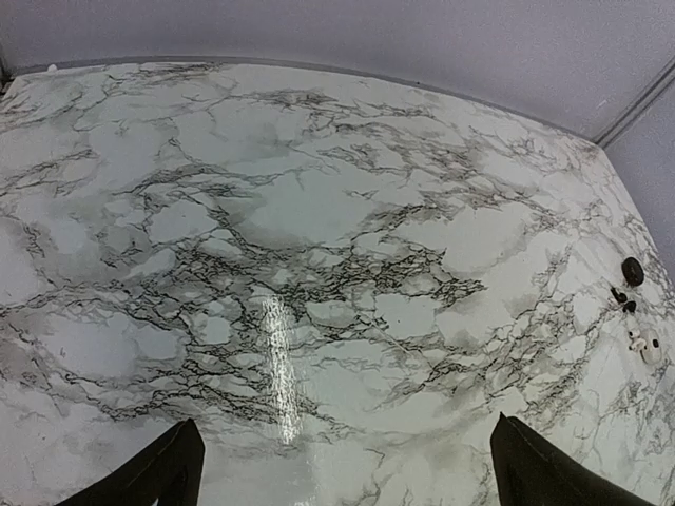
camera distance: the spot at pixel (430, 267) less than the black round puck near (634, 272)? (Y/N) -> Y
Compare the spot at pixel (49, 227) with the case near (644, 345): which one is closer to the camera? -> The spot at pixel (49, 227)
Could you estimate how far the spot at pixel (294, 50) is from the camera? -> 0.429 metres
